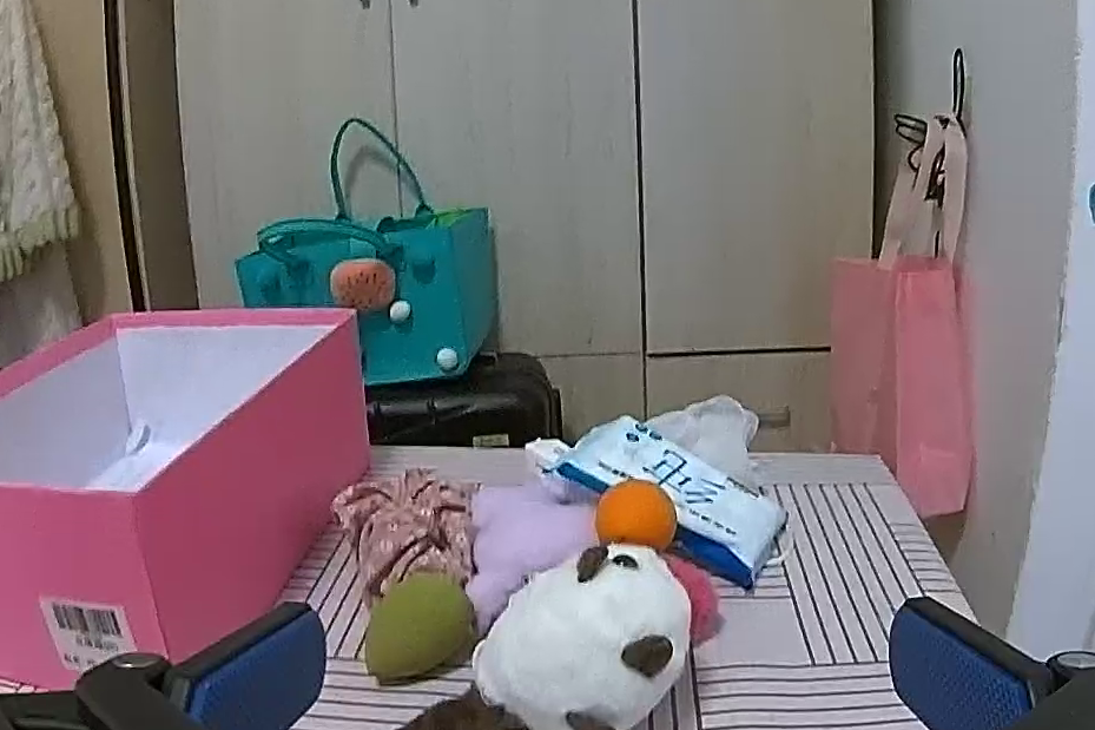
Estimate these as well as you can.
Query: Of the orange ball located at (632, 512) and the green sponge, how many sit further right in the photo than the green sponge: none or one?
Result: one
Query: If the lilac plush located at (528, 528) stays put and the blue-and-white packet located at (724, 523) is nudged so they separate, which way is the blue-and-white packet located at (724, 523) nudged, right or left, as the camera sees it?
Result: right
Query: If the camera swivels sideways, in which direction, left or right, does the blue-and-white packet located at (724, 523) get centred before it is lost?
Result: right
